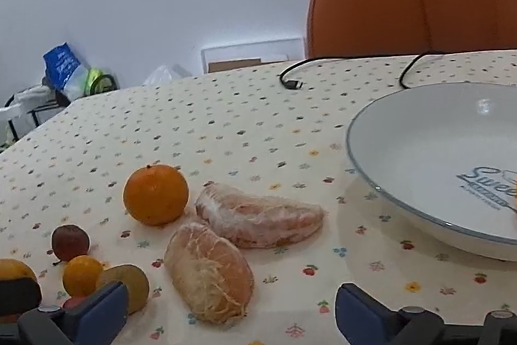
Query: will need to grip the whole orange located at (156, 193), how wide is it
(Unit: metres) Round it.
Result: Best guess: 0.04 m.
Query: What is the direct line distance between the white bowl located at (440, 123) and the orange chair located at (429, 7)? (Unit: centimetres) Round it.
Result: Just about 48 cm.
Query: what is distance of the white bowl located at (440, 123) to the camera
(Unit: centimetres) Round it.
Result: 28 cm or so.
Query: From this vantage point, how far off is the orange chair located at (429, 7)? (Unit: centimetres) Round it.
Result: Depth: 63 cm.
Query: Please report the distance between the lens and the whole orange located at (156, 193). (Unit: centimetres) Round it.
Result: 26 cm or so.
